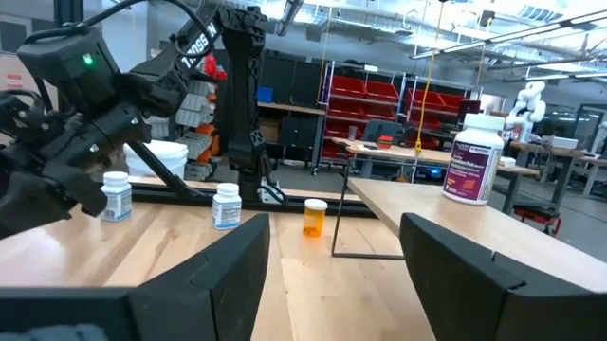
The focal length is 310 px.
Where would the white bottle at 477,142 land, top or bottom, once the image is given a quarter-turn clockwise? bottom
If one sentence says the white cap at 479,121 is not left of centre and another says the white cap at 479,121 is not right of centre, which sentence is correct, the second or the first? the first
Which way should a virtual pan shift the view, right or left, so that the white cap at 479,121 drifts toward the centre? right
